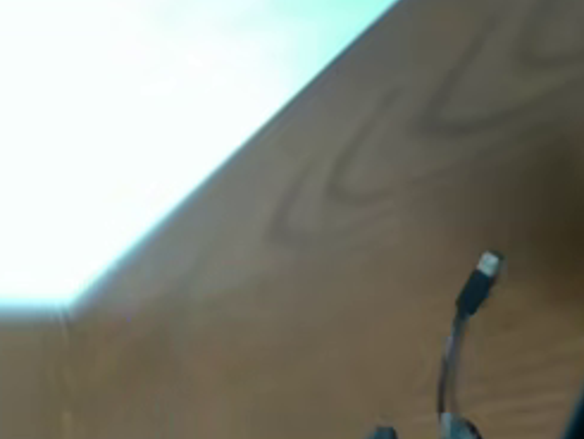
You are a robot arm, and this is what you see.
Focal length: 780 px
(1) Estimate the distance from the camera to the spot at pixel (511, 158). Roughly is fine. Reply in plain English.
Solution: Seen from the camera, the spot at pixel (511, 158) lies at a depth of 0.47 meters.
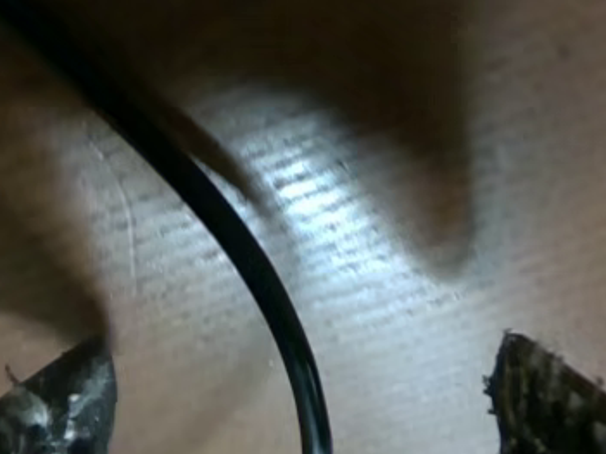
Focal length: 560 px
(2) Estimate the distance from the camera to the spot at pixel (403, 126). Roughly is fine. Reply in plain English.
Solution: Seen from the camera, the spot at pixel (403, 126) lies at a depth of 0.08 meters.
